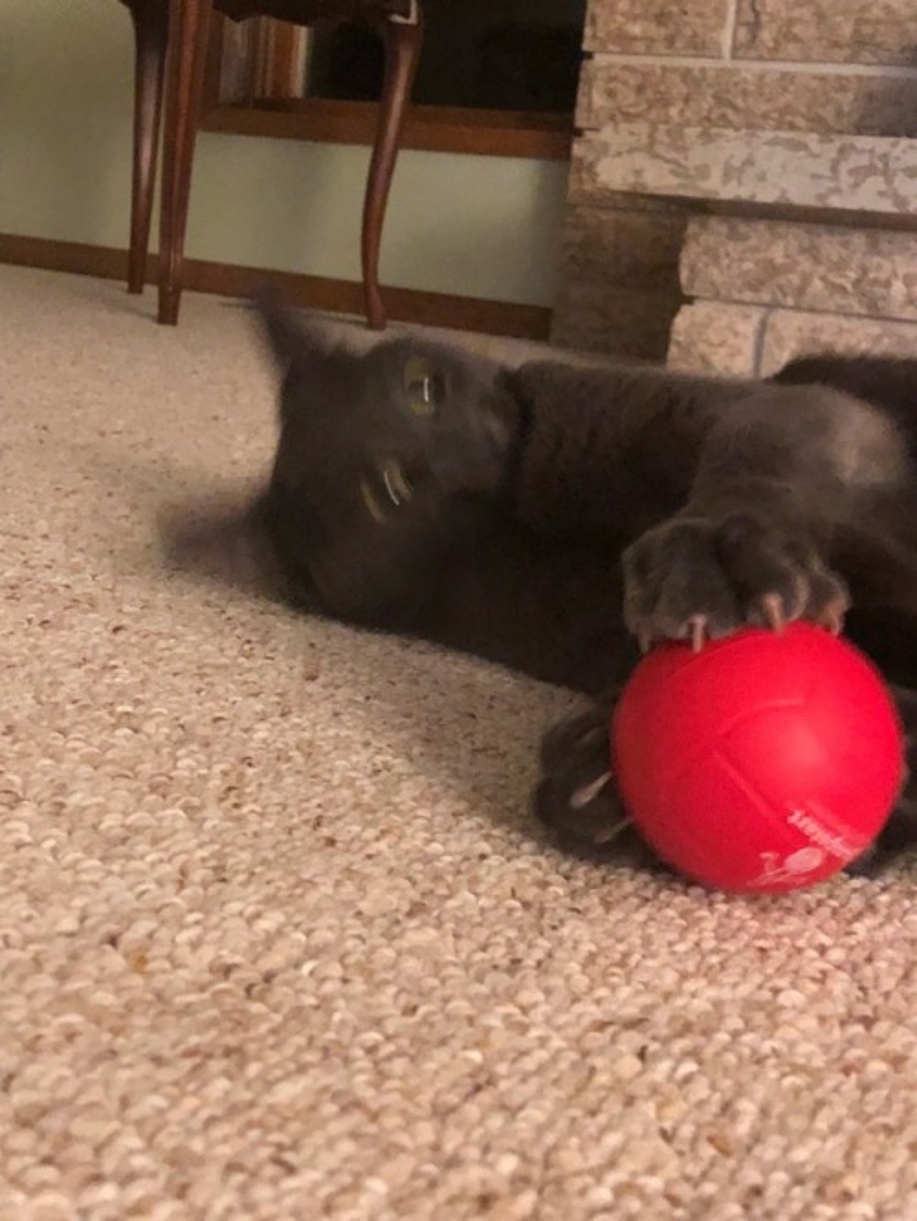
The real-world width of the red ball is close to 0.065 metres.
From the look of it, the red ball is 0.459 metres from the camera.
